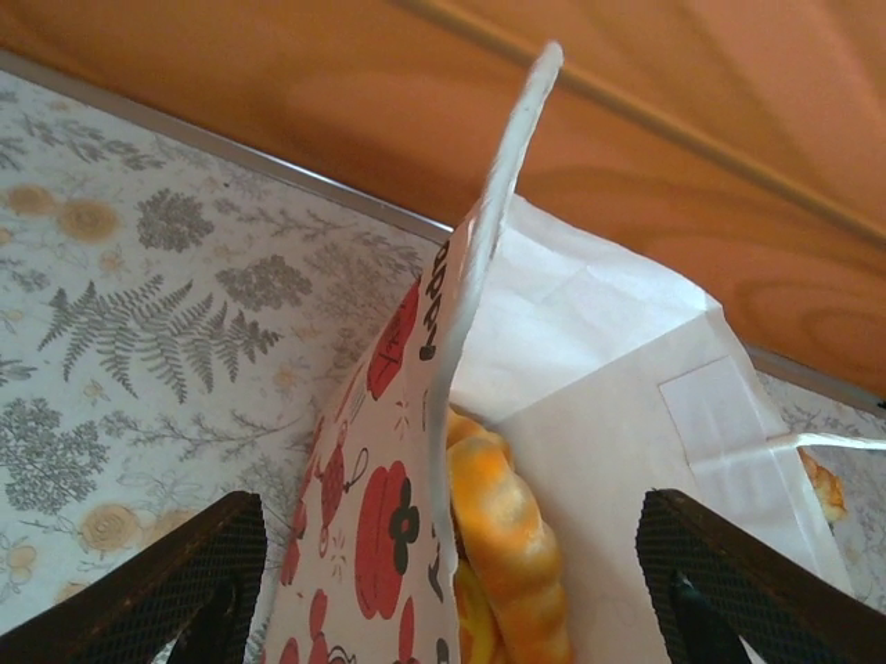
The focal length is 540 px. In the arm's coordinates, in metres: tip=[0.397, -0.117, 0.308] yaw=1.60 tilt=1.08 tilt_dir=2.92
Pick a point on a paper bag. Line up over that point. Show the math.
Paper bag: at (613, 374)
Going straight down, the gripper lands at: (247, 623)
Offset right in the picture ≈ 0.146 m
Offset up in the picture ≈ 0.112 m
Picture right, in the arm's axes = (cos(yaw), sin(yaw)) = (cos(1.60), sin(1.60)) = (-0.029, 1.000)
Picture up, in the arm's axes = (-sin(yaw), cos(yaw)) = (-1.000, -0.029)
Move = offset right · picture right + offset up · picture up = 0.146 · (-0.029, 1.000) + 0.112 · (-1.000, -0.029) = (-0.116, 0.143) m
Goal = tip + move = (0.397, -0.117) + (-0.116, 0.143) = (0.281, 0.026) m
Length of the move = √((-0.116)² + 0.143²) = 0.184 m
Lined up before the move (within 0.02 m)? 0.184 ≥ 0.02, so no
